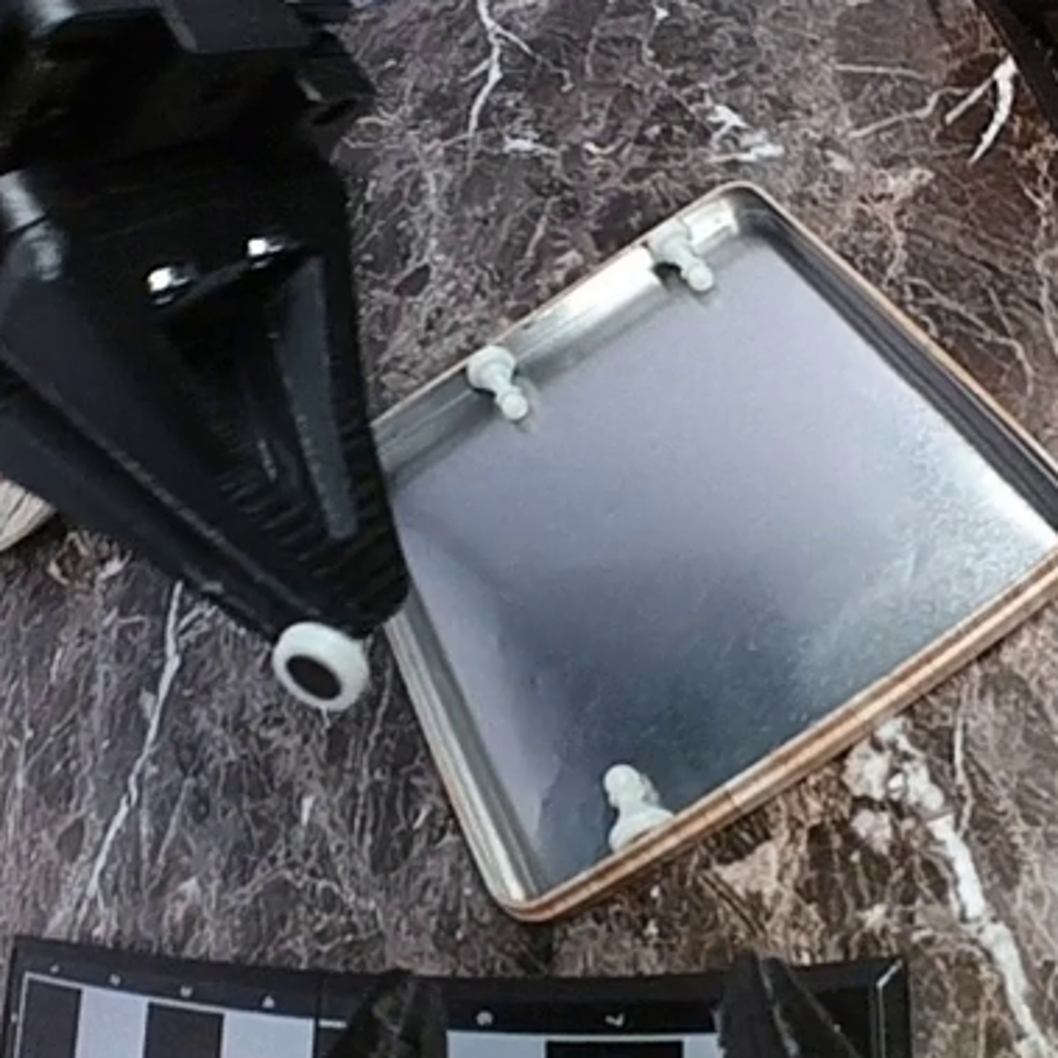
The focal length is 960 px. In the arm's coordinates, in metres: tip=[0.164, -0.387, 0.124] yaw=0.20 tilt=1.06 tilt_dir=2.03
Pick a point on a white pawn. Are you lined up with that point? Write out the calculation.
White pawn: at (637, 808)
Going straight down, the gripper lands at: (809, 1021)
Gap right in the picture ~ -0.034 m
Gap up in the picture ~ 0.053 m
Picture right, in the arm's axes = (cos(yaw), sin(yaw)) = (cos(0.20), sin(0.20)) = (0.980, 0.199)
Picture up, in the arm's axes = (-sin(yaw), cos(yaw)) = (-0.199, 0.980)
Move = gap right * picture right + gap up * picture up = -0.034 * (0.980, 0.199) + 0.053 * (-0.199, 0.980) = (-0.044, 0.045) m
Target = tip + move = (0.164, -0.387) + (-0.044, 0.045) = (0.120, -0.342) m
Length of the move = sqrt((-0.044)**2 + 0.045**2) = 0.063 m
Lined up (within 0.02 m)? 0.063 >= 0.02, so no
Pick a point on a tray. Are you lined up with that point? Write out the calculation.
Tray: at (757, 520)
Going straight down, the gripper lands at: (809, 1021)
Gap right in the picture ~ 0.000 m
Gap up in the picture ~ 0.126 m
Picture right, in the arm's axes = (cos(yaw), sin(yaw)) = (cos(0.20), sin(0.20)) = (0.980, 0.199)
Picture up, in the arm's axes = (-sin(yaw), cos(yaw)) = (-0.199, 0.980)
Move = gap right * picture right + gap up * picture up = 0.000 * (0.980, 0.199) + 0.126 * (-0.199, 0.980) = (-0.025, 0.123) m
Target = tip + move = (0.164, -0.387) + (-0.025, 0.123) = (0.139, -0.264) m
Length of the move = sqrt((-0.025)**2 + 0.123**2) = 0.126 m
Lined up (within 0.02 m)? 0.126 >= 0.02, so no
